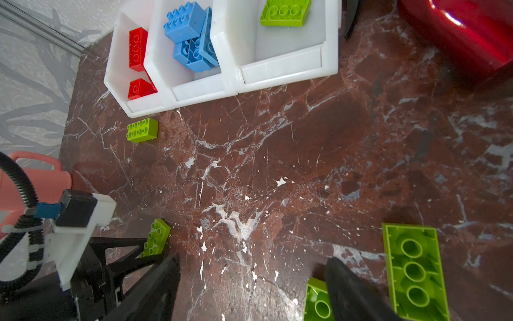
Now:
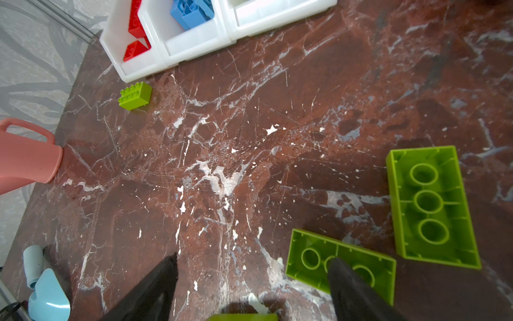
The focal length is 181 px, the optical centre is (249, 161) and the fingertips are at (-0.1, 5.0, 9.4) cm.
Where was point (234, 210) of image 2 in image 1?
[252, 254]
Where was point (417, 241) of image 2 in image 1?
[405, 302]
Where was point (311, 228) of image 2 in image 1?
[320, 275]
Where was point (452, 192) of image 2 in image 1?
[433, 266]
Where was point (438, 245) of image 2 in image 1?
[421, 307]
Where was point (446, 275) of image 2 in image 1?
out of view
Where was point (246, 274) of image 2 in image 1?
[267, 311]
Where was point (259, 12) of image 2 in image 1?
[264, 74]
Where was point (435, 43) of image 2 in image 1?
[424, 118]
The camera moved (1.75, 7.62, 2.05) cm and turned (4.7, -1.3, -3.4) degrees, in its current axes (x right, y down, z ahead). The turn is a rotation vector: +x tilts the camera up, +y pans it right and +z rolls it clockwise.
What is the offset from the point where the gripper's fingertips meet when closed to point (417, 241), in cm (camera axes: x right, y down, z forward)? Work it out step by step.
Same point in image 1: (405, 302)
Lens distortion: small
With the camera's turn undone = (405, 302) rotated by (-4.7, 1.3, 3.4) degrees = (415, 341)
Shift in y = 341 - 241 = 100 px
Pixels from centre = 341 - 161 = 180 px
Depth = (focal length * move down - pixels from centre * move ahead) / shift = (181 * 7.62 - 180 * 2.05) / 100 = (1379.22 - 369) / 100 = 1010.22 / 100 = 10.1 cm
Right of the camera ≈ 9.4 cm
Down from the camera ≈ 4.2 cm
From the fingertips = (right, down, depth) - fingertips = (9.4, 4.2, 10.1) - (-0.1, 5.0, 9.4) = (9.5, -0.8, 0.7) cm
Between the fingers? no
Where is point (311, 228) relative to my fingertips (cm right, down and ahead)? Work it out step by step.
Same point in image 1: (320, 275)
Lens distortion: small
With the camera's turn undone = (320, 275) rotated by (-4.7, 1.3, 3.4) degrees = (321, 303)
Shift in y = 303 - 228 = 75 px
Pixels from centre = 303 - 161 = 142 px
Depth = (focal length * move down - pixels from centre * move ahead) / shift = (181 * 7.62 - 142 * 2.05) / 75 = (1379.22 - 291.1) / 75 = 1088.12 / 75 = 14.5 cm
Right of the camera ≈ 5.0 cm
Down from the camera ≈ 5.0 cm
From the fingertips = (right, down, depth) - fingertips = (5.0, 5.0, 14.5) - (-0.1, 5.0, 9.4) = (5.1, 0.0, 5.1) cm
Between the fingers? no
